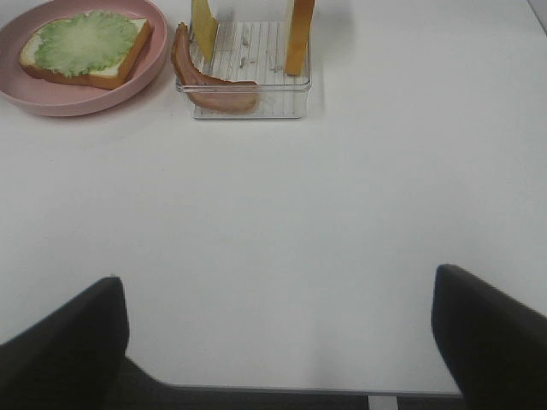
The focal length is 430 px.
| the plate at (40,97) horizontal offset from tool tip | 242 millimeters left. |
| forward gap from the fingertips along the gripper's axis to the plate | 371 millimeters. |
